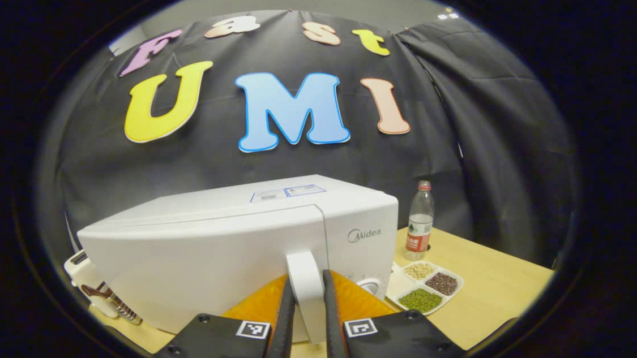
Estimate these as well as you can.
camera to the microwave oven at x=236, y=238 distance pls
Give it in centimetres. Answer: About 12.0 centimetres.
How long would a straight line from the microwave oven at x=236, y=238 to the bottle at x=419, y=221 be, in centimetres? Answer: About 42.9 centimetres.
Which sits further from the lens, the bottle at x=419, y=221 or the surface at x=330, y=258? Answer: The bottle at x=419, y=221.
